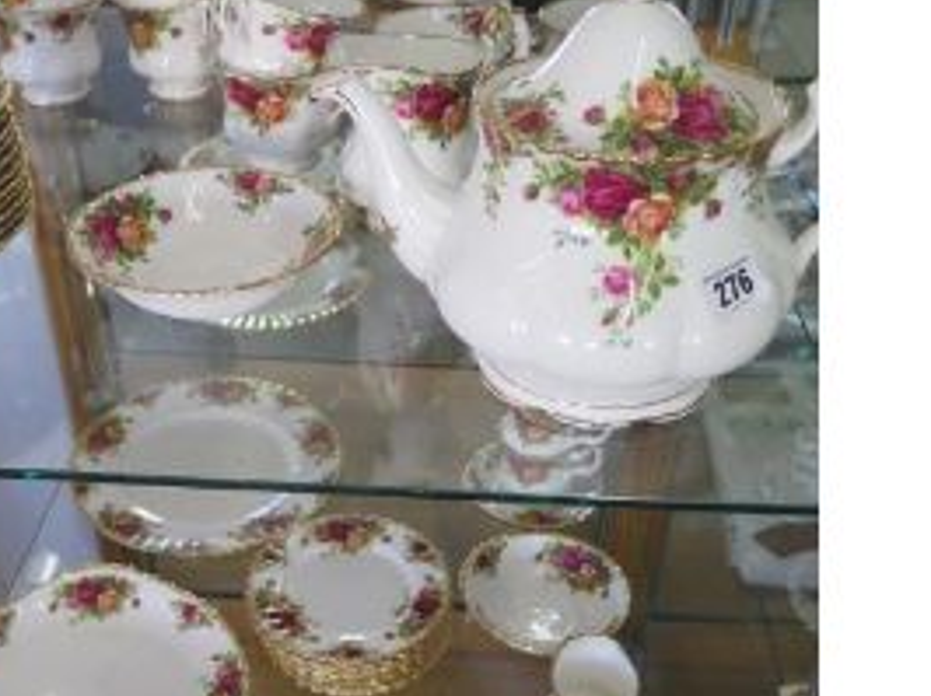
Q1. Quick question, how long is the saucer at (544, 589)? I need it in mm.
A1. 118

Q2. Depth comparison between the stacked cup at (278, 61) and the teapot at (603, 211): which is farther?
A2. stacked cup

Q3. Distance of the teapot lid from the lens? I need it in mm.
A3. 760

